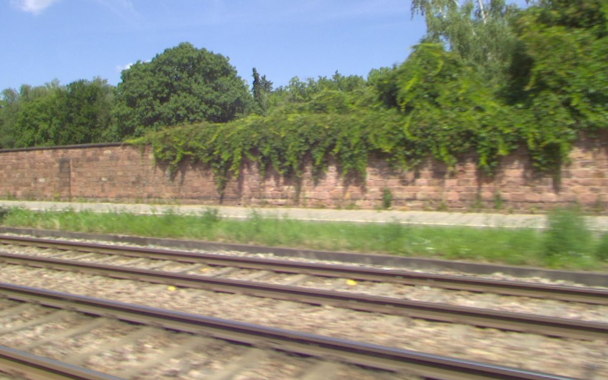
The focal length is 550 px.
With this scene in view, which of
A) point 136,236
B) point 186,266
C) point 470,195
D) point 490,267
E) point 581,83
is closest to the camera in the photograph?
point 490,267

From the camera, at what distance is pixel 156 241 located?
10.5 m

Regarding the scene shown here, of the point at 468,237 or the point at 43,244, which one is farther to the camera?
the point at 43,244

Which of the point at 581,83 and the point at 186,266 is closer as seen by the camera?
the point at 186,266

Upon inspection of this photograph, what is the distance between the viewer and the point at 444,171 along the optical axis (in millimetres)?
14122

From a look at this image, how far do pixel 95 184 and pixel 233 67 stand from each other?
5809 centimetres

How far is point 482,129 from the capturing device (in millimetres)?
13454

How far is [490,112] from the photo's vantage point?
44.7ft

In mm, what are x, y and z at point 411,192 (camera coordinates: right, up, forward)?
(2790, -67, 14503)

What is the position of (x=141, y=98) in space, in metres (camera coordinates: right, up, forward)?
(-22.36, 12.03, 73.17)

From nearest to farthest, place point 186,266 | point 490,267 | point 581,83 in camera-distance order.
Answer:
point 490,267
point 186,266
point 581,83

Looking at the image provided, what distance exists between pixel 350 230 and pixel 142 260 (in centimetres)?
368

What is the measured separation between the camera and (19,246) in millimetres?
11054

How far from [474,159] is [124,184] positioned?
469 inches

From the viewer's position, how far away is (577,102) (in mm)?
12529

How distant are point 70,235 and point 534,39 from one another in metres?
11.3

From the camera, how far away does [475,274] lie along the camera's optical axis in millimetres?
7627

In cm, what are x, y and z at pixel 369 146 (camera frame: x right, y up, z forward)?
(173, 113, 1478)

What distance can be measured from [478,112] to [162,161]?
10.1m

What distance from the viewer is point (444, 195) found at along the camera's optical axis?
14.1m

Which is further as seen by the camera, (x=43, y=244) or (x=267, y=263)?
(x=43, y=244)

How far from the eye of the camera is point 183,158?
58.0ft

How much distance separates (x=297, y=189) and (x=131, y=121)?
184 ft
